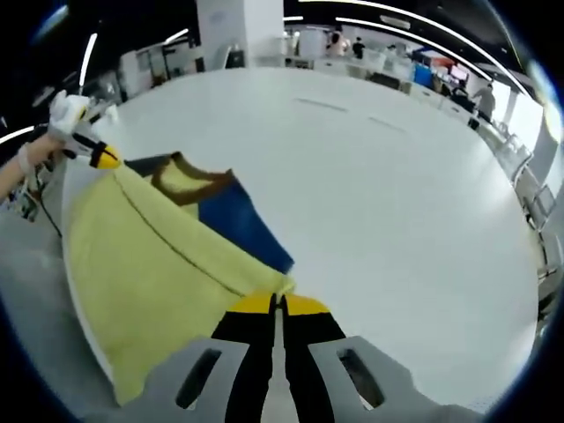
Input: What distance is the point at 359,208 from the camera at? Give it in cm.
Output: 17
Input: Of the two, the point at 193,211 and the point at 313,295, which is closest to the camera?
Output: point at 313,295
Input: Which of these two is further from the camera: the point at 339,234, the point at 319,72?
Output: point at 319,72
Input: closer one? the point at 155,187 / the point at 207,81
Output: point at 155,187
Input: What distance is there between the point at 359,208 and the point at 155,187? Give it in cm.
Output: 24
